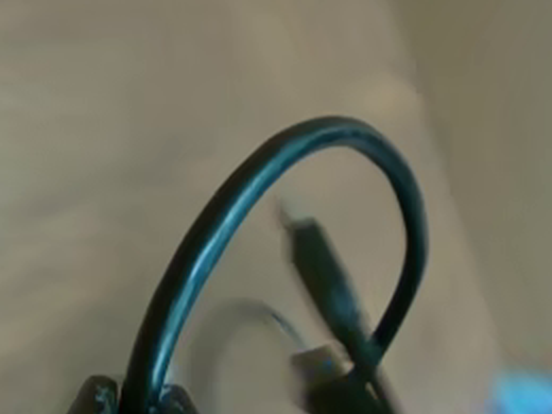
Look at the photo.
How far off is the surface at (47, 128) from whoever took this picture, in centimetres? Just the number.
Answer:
38.2
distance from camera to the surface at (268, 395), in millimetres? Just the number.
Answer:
521
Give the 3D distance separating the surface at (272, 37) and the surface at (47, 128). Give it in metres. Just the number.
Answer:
0.300
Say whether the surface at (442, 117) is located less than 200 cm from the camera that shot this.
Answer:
Yes.
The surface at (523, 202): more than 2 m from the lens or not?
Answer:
No.
